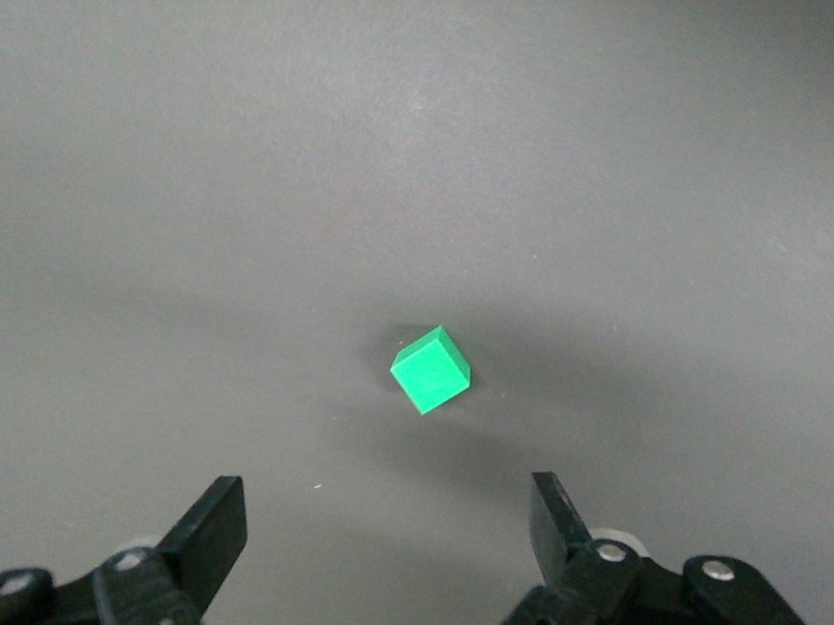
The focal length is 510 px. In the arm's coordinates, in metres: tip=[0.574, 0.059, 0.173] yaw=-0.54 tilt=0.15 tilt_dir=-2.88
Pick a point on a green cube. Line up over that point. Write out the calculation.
Green cube: pixel (430, 370)
Going straight down, the gripper lands at: (428, 375)
Gap right in the picture ~ 0.002 m
Gap up in the picture ~ 0.003 m
Picture right, in the arm's axes = (cos(yaw), sin(yaw)) = (cos(-0.54), sin(-0.54)) = (0.858, -0.514)
Picture up, in the arm's axes = (-sin(yaw), cos(yaw)) = (0.514, 0.858)
Move = gap right * picture right + gap up * picture up = 0.002 * (0.858, -0.514) + 0.003 * (0.514, 0.858) = (0.003, 0.002) m
Target = tip + move = (0.574, 0.059) + (0.003, 0.002) = (0.577, 0.061) m
Length of the move = sqrt(0.003**2 + 0.002**2) = 0.004 m
Already lined up (within 0.02 m)? 0.004 < 0.02, so yes
